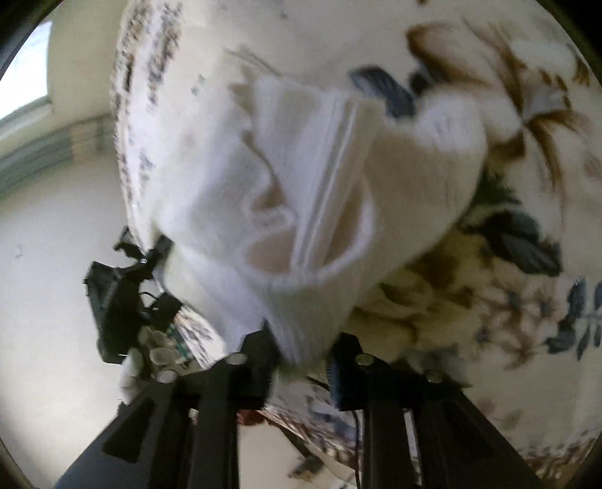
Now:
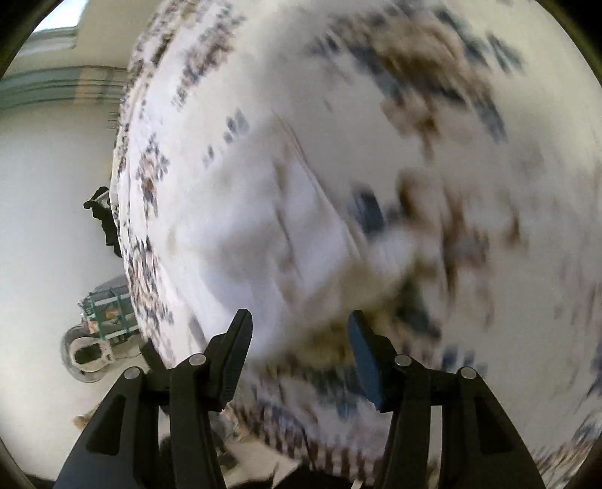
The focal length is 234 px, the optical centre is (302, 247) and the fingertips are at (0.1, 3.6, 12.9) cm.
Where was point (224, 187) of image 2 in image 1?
[190, 148]
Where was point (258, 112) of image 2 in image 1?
[211, 59]
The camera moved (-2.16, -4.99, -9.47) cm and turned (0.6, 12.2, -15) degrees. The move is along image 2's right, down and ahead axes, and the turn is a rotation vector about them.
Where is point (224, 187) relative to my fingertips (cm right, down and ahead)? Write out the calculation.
In image 1: (190, 148)
Lens distortion: too large to triangulate
Depth: about 29.9 cm
Right of the camera: about -10.6 cm
Down from the camera: about -8.3 cm
From the fingertips = (right, down, depth) - fingertips = (-10.6, -8.3, 29.9) - (0.1, 3.6, 12.9) = (-10.7, -11.9, 17.0) cm
Is that point where the fingertips would close? no
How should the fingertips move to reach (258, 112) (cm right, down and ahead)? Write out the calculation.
In image 1: (211, 59)
Lens distortion: too large to triangulate
Depth: about 24.7 cm
Right of the camera: about -5.3 cm
Down from the camera: about -16.5 cm
From the fingertips = (right, down, depth) - fingertips = (-5.3, -16.5, 24.7) - (0.1, 3.6, 12.9) = (-5.4, -20.1, 11.8) cm
Is that point where the fingertips would close? no
